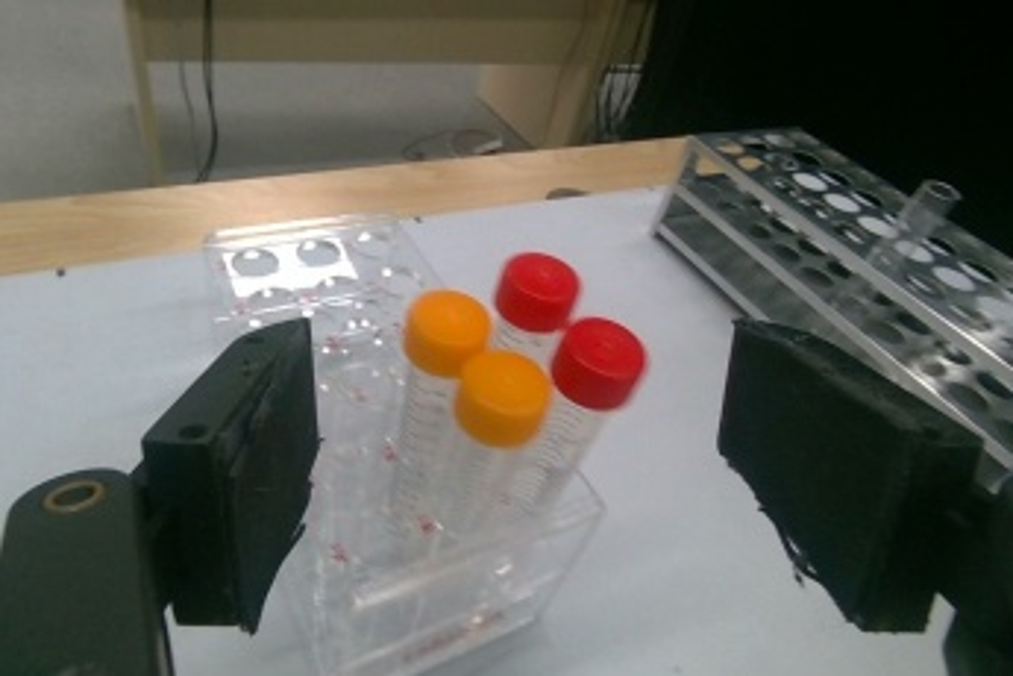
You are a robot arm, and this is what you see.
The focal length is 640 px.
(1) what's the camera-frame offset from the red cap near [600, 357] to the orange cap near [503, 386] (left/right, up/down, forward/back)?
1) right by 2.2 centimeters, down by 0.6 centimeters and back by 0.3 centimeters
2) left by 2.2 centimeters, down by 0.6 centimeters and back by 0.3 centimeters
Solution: 2)
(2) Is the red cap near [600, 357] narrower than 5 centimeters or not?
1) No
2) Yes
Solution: 2)
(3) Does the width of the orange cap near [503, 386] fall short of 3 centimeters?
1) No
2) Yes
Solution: 2)
